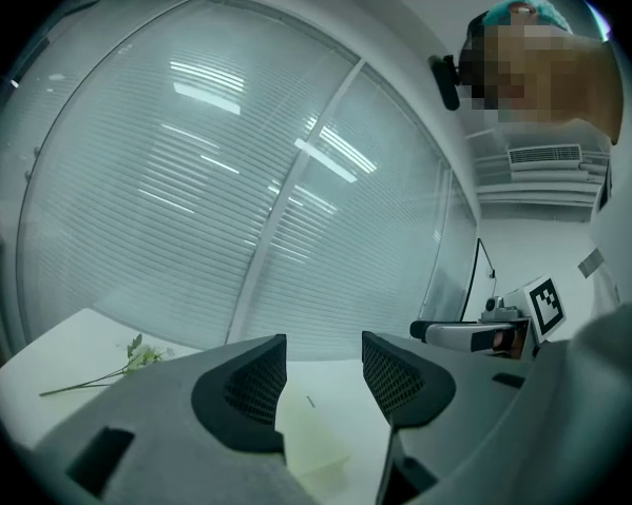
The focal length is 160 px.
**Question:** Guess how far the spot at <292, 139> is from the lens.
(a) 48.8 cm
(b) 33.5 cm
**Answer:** (a)

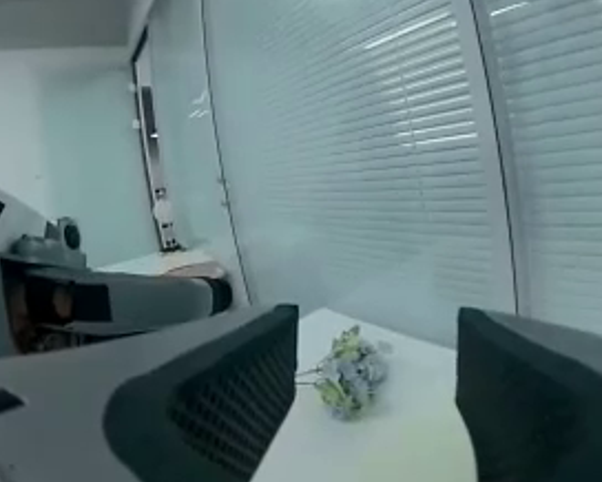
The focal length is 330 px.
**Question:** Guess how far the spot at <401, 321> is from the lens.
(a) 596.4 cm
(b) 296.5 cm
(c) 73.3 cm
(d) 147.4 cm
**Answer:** (c)

